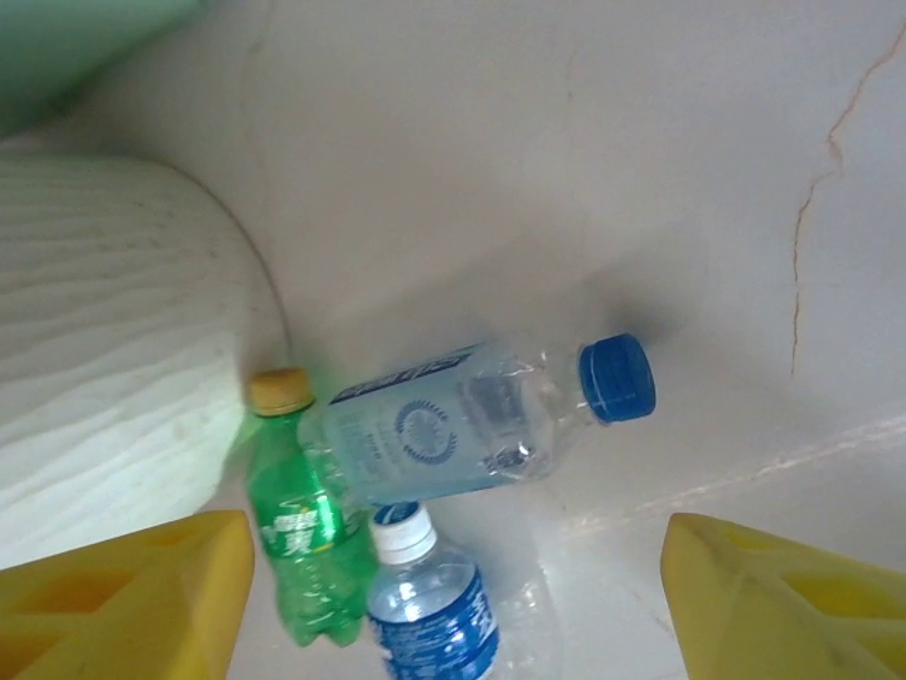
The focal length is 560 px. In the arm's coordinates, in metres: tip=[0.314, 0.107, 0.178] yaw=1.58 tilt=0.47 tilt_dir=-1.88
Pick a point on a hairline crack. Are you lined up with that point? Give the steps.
Hairline crack: at (797, 252)
Where the gripper would land: (626, 308)
Offset right in the picture ~ 0.058 m
Offset up in the picture ~ 0.028 m
Picture right, in the arm's axes = (cos(yaw), sin(yaw)) = (cos(1.58), sin(1.58)) = (-0.009, 1.000)
Picture up, in the arm's axes = (-sin(yaw), cos(yaw)) = (-1.000, -0.009)
Move = offset right * picture right + offset up * picture up = 0.058 * (-0.009, 1.000) + 0.028 * (-1.000, -0.009) = (-0.029, 0.058) m
Goal = tip + move = (0.314, 0.107) + (-0.029, 0.058) = (0.285, 0.165) m
Distance to move = sqrt((-0.029)**2 + 0.058**2) = 0.065 m
Lined up (within 0.02 m)? 0.065 >= 0.02, so no
